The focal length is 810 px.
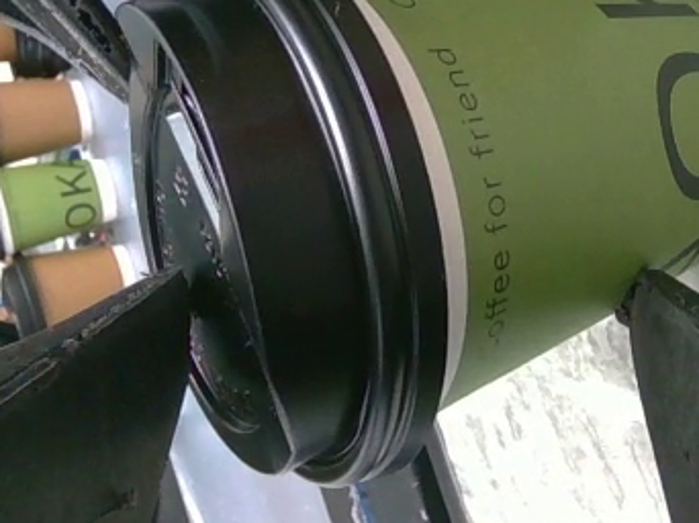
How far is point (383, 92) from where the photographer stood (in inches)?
4.21

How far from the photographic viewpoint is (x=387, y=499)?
15.47 inches

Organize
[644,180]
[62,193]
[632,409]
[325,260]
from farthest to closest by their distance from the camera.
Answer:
[62,193]
[632,409]
[644,180]
[325,260]

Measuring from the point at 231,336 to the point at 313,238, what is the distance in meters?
0.034

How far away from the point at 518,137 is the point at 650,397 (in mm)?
53

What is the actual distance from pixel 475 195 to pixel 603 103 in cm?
3.2

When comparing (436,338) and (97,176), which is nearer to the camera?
(436,338)

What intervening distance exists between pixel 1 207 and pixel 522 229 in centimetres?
71.0

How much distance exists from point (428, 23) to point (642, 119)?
41 mm

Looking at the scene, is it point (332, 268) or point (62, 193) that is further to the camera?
point (62, 193)

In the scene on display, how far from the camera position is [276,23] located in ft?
0.361

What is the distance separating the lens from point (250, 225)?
0.337 ft

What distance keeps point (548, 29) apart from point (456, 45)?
0.020 metres

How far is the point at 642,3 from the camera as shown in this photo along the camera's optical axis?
144 millimetres

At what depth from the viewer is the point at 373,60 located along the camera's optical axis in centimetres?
10.9

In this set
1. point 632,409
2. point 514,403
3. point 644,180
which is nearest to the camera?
point 644,180

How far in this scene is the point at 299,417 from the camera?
0.115 m

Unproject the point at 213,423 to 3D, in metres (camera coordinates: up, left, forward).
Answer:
(-0.029, 0.024, 0.150)

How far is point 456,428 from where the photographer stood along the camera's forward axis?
0.322 metres

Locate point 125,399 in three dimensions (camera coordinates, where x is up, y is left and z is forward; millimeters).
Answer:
(-20, 32, 124)

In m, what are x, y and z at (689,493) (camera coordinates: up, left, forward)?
(-0.034, -0.049, 0.115)

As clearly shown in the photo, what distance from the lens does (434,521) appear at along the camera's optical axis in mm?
361
